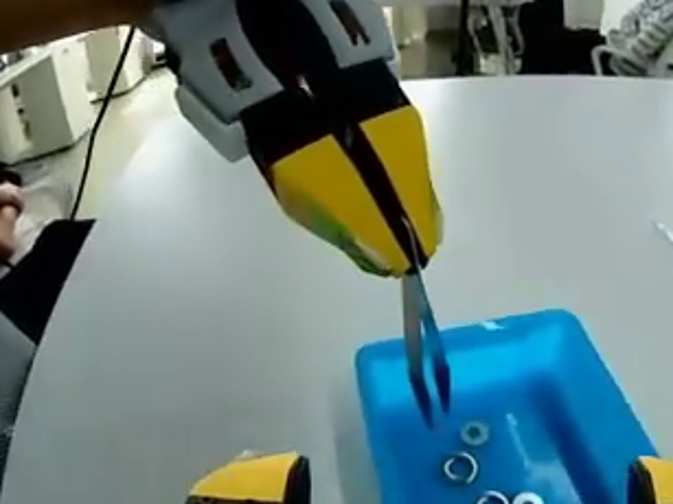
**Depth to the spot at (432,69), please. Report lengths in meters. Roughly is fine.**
2.73 meters

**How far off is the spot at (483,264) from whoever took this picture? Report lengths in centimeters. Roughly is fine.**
35 centimeters

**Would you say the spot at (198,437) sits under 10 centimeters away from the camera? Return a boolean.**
false

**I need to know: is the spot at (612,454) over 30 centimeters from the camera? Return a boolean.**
false

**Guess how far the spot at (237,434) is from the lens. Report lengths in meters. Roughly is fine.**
0.26 meters

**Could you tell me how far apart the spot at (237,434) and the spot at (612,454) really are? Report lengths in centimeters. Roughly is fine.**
21 centimeters

